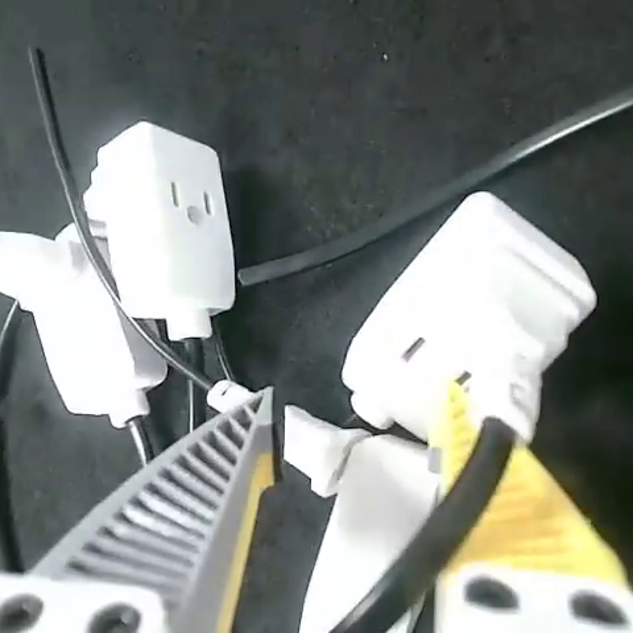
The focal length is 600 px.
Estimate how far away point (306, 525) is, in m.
0.157
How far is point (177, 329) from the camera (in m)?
0.149
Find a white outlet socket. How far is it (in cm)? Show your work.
Position in the image: (467, 323)
Edge pixels: (411, 431), (549, 237)
Span in pixels = sqrt((549 - 411)^2 + (431 - 237)^2) = 238 px
Physical span ≈ 4.9 cm
Distance = focal length * physical span / span in pixels = 600 * 4.9 / 238 = 12.4 cm
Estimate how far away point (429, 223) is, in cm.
15.7
